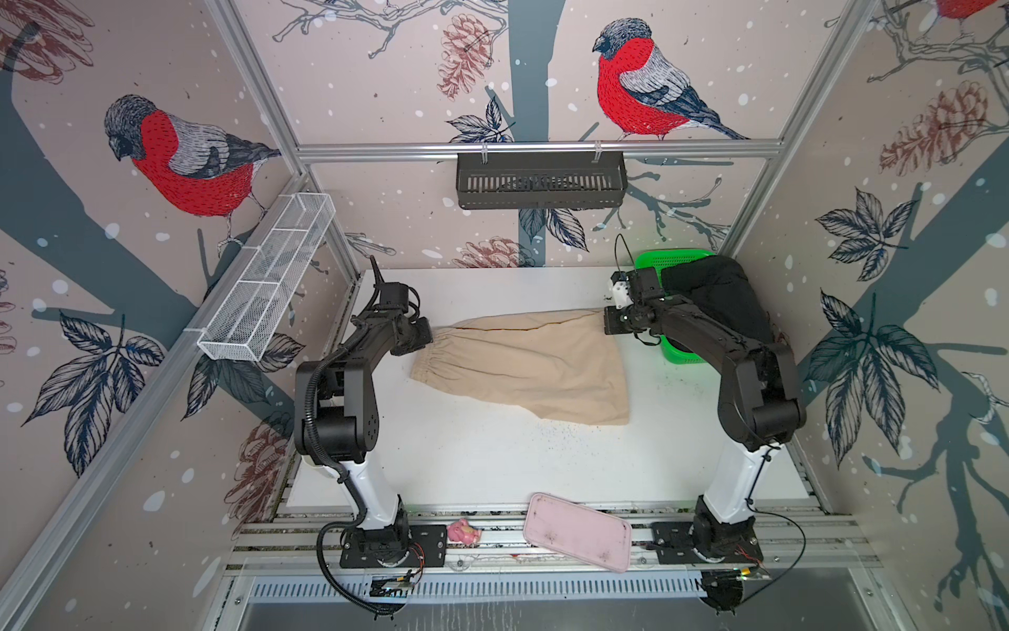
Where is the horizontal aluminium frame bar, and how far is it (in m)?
(469, 151), 0.937 m
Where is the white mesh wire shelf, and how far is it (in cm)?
(243, 325), 71.1 cm
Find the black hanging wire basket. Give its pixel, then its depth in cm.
(501, 180), 95.3 cm
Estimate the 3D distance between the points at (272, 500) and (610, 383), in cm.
81.6
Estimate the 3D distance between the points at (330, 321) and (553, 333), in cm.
67.6
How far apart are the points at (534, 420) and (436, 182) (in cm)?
66.3
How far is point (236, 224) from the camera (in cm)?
77.9
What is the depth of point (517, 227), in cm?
115.3
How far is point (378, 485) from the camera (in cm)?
60.6
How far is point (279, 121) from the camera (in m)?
0.867
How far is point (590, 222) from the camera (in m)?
1.148
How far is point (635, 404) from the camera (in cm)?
93.6
